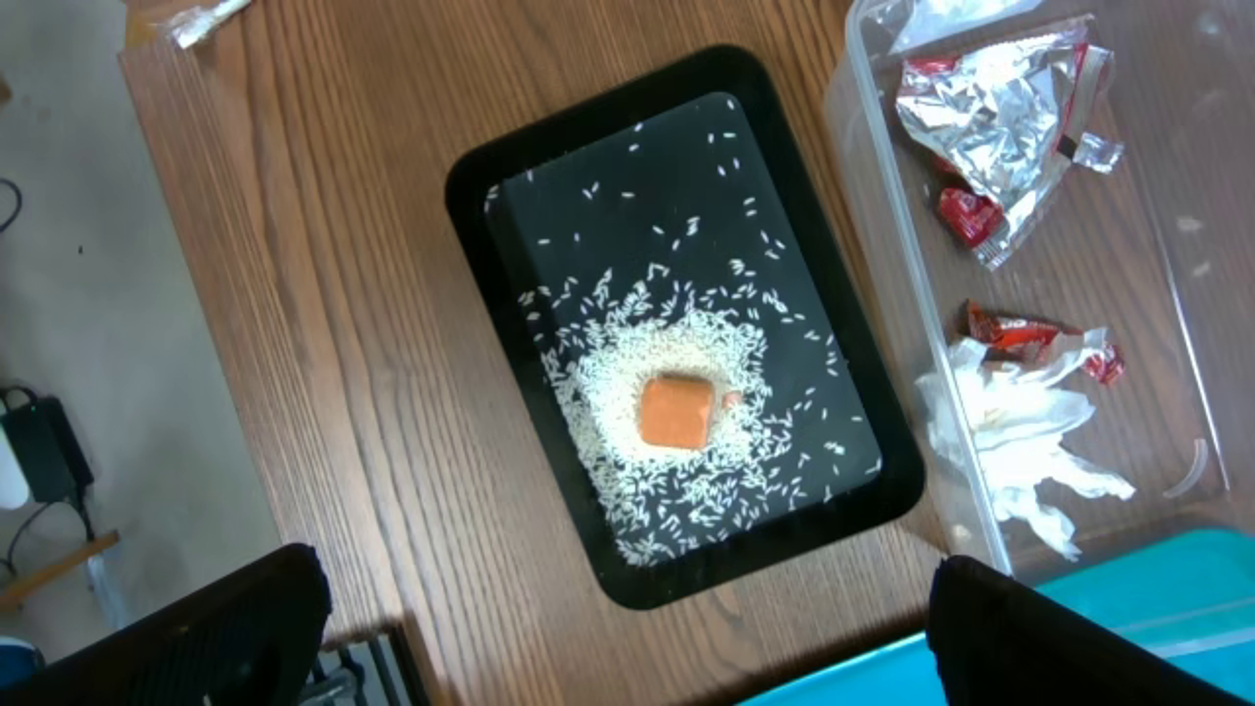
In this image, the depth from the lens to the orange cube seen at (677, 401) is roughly 35.6 centimetres.
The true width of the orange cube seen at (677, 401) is 3.8 centimetres.
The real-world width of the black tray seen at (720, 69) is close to 20.0 centimetres.
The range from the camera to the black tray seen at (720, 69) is 36.6 centimetres.
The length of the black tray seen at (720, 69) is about 29.0 centimetres.
